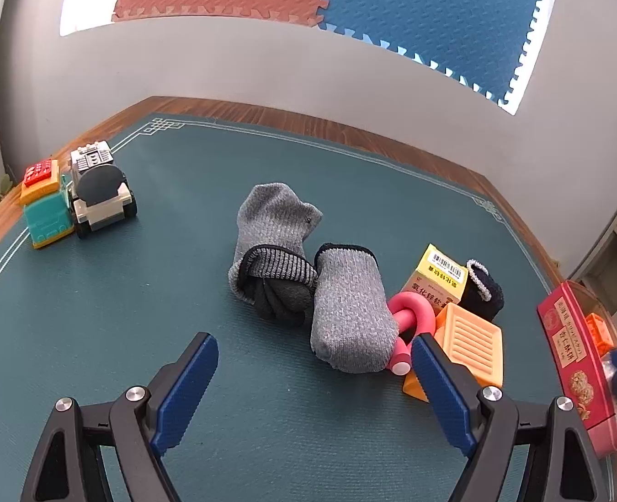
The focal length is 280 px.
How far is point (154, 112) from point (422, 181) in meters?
0.562

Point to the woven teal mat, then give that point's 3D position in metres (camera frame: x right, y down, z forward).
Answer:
(127, 326), at (-0.129, 0.052, 0.165)

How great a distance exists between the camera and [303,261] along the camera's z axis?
186 millimetres

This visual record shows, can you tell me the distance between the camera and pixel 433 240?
1.127 feet

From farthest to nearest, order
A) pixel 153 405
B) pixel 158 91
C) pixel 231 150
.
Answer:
pixel 158 91
pixel 231 150
pixel 153 405

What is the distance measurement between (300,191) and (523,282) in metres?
0.358

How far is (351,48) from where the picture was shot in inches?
21.07

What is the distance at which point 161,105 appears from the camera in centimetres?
51.4

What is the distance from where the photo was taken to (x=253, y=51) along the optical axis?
53.8 centimetres

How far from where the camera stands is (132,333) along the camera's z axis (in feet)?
0.534

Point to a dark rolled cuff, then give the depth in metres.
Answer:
[486, 291], 0.211 metres

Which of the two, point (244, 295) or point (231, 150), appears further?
point (231, 150)

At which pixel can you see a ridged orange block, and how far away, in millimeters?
(474, 344), 160 millimeters

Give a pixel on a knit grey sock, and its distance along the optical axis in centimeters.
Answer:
(348, 312), 15.9 centimeters

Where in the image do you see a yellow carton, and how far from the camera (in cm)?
[440, 277], 20.2 cm

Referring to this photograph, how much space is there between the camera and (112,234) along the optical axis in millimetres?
220

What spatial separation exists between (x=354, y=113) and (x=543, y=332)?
62.1 centimetres

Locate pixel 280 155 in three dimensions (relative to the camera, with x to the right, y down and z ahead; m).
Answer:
(-0.044, -0.147, 0.416)

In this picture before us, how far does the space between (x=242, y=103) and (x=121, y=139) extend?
13.40 inches

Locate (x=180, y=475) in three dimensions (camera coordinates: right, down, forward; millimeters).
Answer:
(-72, 123, 107)

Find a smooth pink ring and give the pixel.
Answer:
(410,316)

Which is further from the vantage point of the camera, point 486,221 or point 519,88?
point 519,88

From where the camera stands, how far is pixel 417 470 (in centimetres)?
13.4
